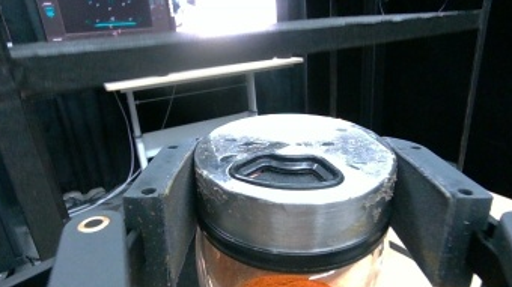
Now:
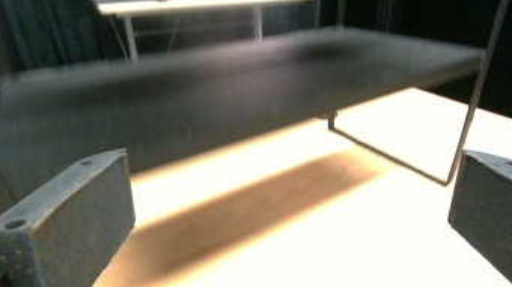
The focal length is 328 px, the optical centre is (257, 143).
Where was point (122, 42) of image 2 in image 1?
[125, 112]
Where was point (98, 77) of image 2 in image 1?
hidden
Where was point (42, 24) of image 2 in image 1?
[47, 98]
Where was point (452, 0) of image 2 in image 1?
[428, 62]
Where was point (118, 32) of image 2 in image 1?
[119, 101]
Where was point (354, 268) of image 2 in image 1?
out of view
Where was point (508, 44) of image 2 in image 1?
[483, 101]
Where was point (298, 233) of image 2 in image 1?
out of view
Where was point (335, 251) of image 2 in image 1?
out of view
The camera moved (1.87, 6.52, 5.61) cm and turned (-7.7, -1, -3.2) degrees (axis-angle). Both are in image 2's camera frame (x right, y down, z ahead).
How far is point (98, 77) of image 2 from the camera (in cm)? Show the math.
Match in image 1: hidden, so can't triangulate
Depth by eye ≈ 25.3 cm
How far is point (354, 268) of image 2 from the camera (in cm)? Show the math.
Match in image 1: out of view, so can't triangulate
Depth by eye ≈ 21.9 cm
